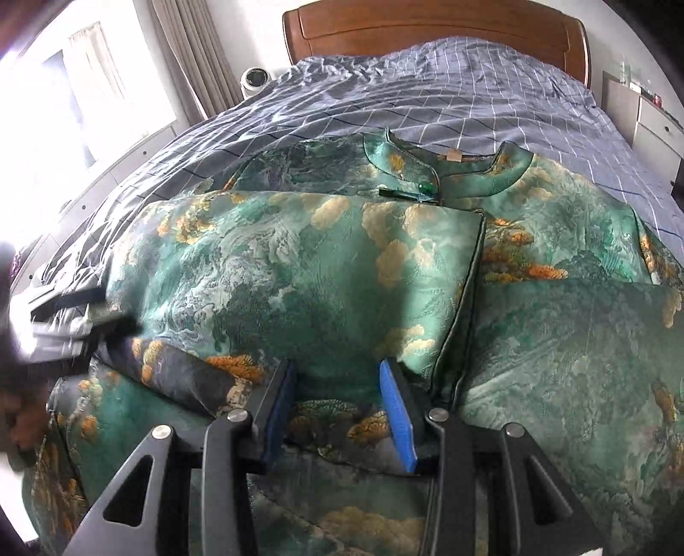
Question: Which one is less deep in the scene, pixel [325, 442] or pixel [440, 248]?
Answer: pixel [325, 442]

Question: Which one is less deep in the scene, the garment near [299, 278] or pixel [352, 520]?
Answer: pixel [352, 520]

Question: Which one is less deep in the scene, pixel [470, 141] or pixel [461, 312]?
Answer: pixel [461, 312]

Question: Which one is less deep in the scene, pixel [397, 366] or pixel [228, 235]?
Answer: pixel [397, 366]

Question: What's the straight distance from pixel [228, 235] over to the garment near [299, 278] in inches? Number only.
Answer: 2.6

Question: Can you estimate how far pixel [470, 141] is from pixel [440, 248] in inches? Number only.
Answer: 10.0

